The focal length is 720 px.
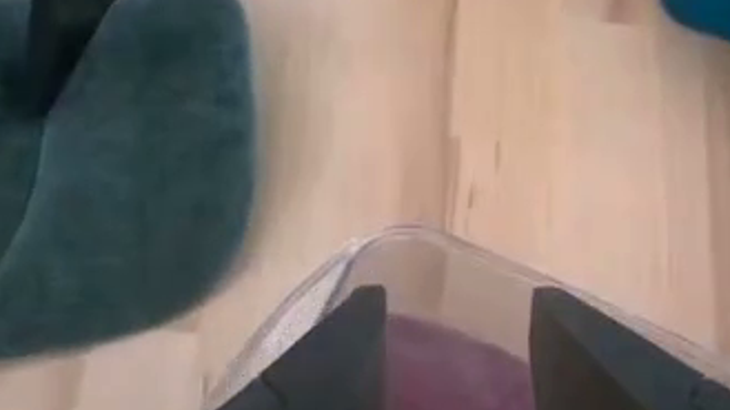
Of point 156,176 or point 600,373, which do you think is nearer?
point 600,373

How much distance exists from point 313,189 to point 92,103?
91 mm

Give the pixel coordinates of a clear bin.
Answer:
(358, 262)

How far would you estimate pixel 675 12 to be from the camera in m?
0.32

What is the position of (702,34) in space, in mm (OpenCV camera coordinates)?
(157, -79, 325)

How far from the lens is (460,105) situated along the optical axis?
1.023ft

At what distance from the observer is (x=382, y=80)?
31.6cm

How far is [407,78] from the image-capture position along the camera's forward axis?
31.6cm

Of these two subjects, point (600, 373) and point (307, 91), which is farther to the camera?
point (307, 91)

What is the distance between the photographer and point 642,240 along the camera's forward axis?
0.29m

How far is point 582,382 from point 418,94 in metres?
0.24

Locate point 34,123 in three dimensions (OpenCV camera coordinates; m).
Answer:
(-0.121, -0.030, 0.267)

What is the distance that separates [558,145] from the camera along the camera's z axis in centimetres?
30.6

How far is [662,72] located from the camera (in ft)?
1.04

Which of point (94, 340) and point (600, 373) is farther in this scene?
point (94, 340)

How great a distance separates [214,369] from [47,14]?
0.14 m

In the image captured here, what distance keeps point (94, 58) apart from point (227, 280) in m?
0.10

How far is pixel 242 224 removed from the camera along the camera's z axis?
0.934 feet
